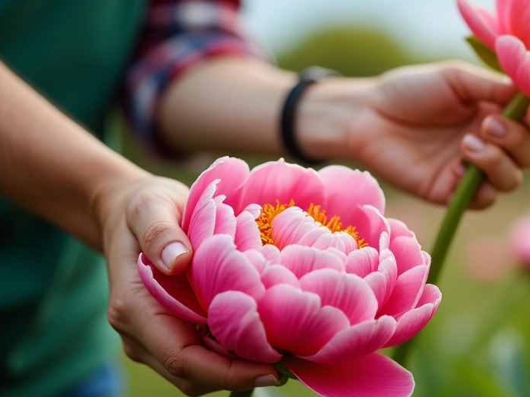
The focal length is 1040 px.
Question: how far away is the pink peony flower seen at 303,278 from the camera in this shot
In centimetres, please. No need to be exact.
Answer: 50cm

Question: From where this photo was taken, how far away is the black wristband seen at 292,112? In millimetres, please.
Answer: 788mm

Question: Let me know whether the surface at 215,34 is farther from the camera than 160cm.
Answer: no

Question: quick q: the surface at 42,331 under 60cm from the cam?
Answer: no

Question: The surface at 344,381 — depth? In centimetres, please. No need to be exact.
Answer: 52cm

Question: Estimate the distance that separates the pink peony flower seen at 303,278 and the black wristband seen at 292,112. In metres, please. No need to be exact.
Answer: 0.31m

